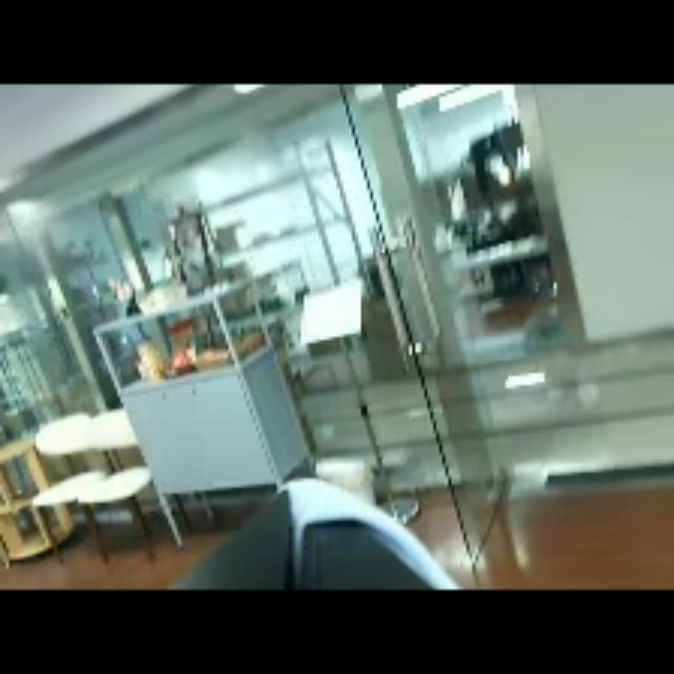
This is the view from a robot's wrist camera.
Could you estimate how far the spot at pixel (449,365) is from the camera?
In this image, the depth of the spot at pixel (449,365) is roughly 3.10 metres.
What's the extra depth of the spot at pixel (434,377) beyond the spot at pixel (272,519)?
The difference in camera distance, the spot at pixel (434,377) minus the spot at pixel (272,519), is 2.90 metres.
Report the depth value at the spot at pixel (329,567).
The image puts the spot at pixel (329,567) at a depth of 0.14 metres.
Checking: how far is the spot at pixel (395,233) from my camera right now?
The spot at pixel (395,233) appears at a camera distance of 2.92 metres.
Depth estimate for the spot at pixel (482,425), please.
The image puts the spot at pixel (482,425) at a depth of 3.23 metres.
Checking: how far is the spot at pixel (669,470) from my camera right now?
Looking through the camera, the spot at pixel (669,470) is about 2.95 metres away.
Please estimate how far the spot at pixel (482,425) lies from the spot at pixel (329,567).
Straight-line distance, the spot at pixel (482,425) to the spot at pixel (329,567): 3.21 metres.
